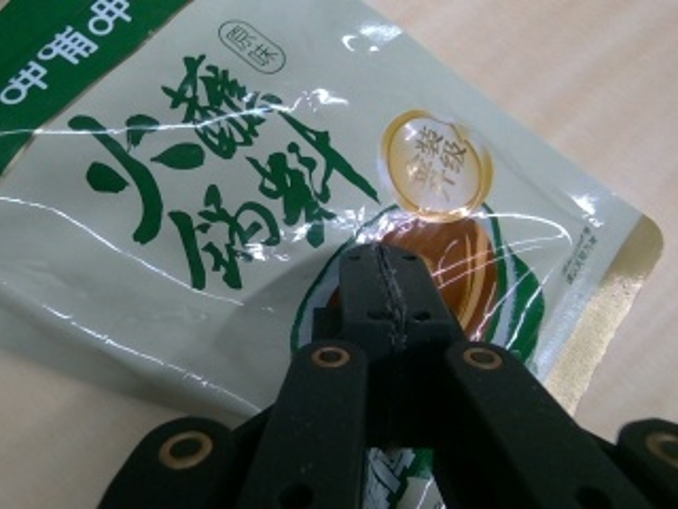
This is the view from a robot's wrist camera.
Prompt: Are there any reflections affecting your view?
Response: Yes, bright glare on the shiny plastic

Prompt: the depth at the point at (238, 213) (inches)?
Response: ~3.7 in

Prompt: Which object has the greater depth, the green-and-cream pouch at (238, 200) or the point at (604, 43)?
Response: the point at (604, 43)

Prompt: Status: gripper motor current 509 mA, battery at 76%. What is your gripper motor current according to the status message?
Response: 509 mA

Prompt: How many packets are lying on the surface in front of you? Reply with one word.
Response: One

Prompt: Which is further into the scene, the point at (295, 387) or the point at (261, 223)?
Response: the point at (261, 223)

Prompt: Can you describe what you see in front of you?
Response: A glossy, pale packet with green trim and large green Chinese characters lies on a light, wood-like surface. It has a round gold badge and a picture of a bowl of brown sauce, partly hidden by my black gripper.

